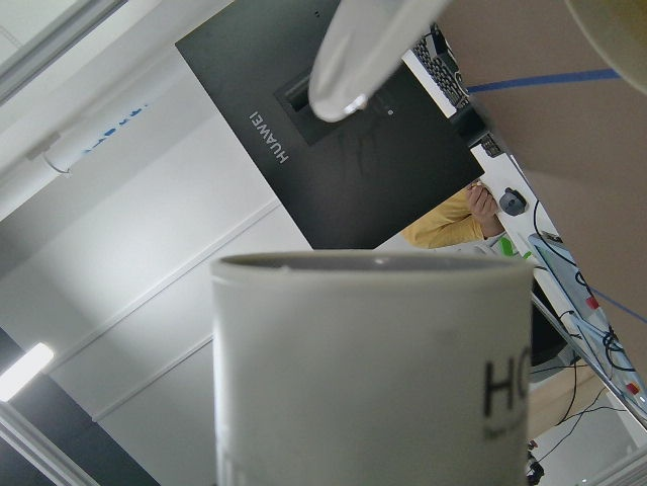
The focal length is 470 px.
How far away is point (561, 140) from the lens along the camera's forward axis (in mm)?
555

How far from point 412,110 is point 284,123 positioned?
0.22 metres

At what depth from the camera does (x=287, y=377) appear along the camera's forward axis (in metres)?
0.11

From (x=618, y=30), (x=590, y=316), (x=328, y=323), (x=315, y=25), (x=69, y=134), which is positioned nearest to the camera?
(x=328, y=323)

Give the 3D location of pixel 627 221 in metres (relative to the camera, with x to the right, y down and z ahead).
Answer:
(0.349, -0.023, 0.537)

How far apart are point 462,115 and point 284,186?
0.37m

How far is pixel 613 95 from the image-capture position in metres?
0.42

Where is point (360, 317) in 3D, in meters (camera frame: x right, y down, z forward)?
(0.008, 0.017, 0.102)

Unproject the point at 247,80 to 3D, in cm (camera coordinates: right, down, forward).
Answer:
(-14.0, -28.9, 84.1)

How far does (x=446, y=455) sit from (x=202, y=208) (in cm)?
264.4

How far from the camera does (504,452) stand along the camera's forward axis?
12.5 cm

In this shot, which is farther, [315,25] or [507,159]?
[507,159]

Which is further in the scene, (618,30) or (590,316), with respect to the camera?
(590,316)

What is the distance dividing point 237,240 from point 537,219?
6.102 feet

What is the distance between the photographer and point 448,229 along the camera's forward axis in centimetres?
170.2

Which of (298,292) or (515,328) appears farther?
(515,328)

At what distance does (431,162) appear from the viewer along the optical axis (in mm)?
794

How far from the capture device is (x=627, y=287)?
2.151 ft

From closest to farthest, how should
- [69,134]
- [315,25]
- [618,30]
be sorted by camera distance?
[618,30]
[315,25]
[69,134]

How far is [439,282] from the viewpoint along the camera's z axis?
107mm

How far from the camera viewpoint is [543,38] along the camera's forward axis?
456mm

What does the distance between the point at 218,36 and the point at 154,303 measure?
2193mm

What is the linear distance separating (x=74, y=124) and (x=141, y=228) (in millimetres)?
682
